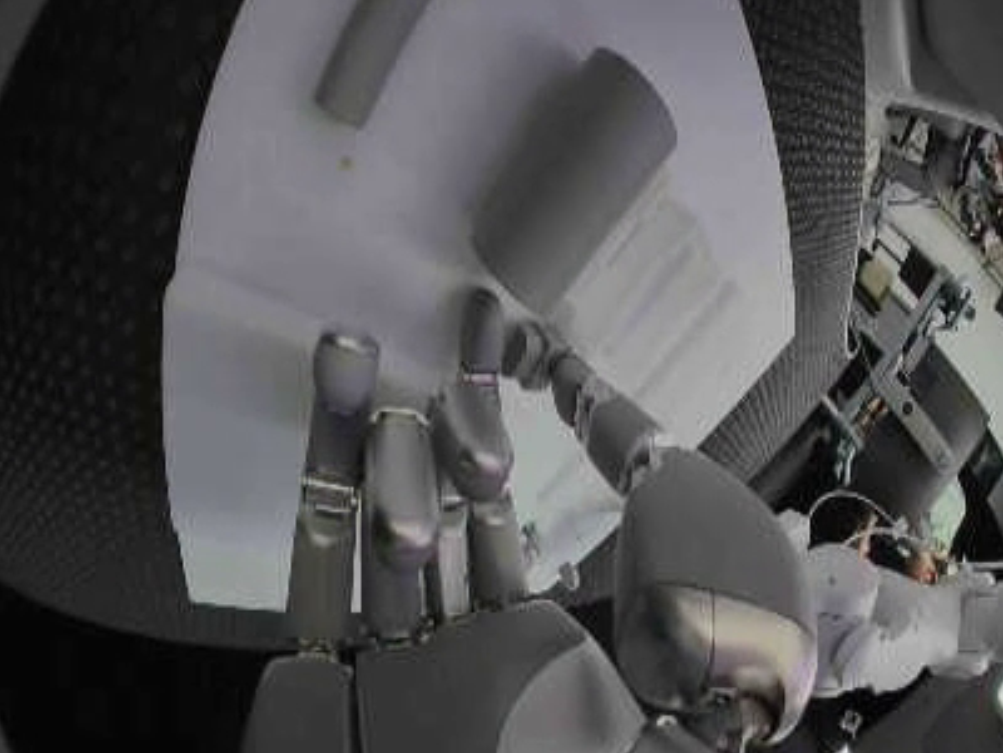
Query: From this photo, how wide is the broad block?
Result: About 32 millimetres.
Query: Compute the real length of the broad block.
Result: About 57 millimetres.
